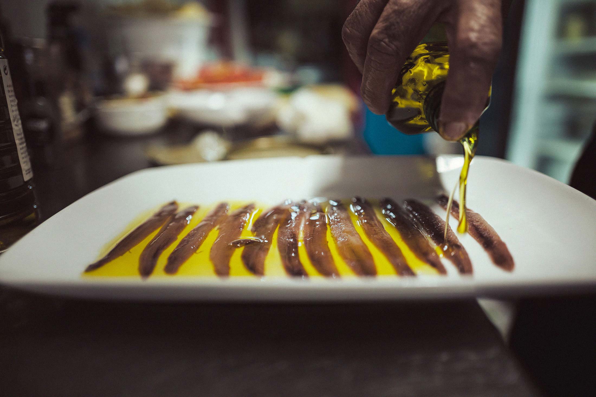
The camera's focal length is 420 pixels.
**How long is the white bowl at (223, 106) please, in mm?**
About 150 millimetres, I think.

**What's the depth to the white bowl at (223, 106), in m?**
About 0.580 metres from the camera.

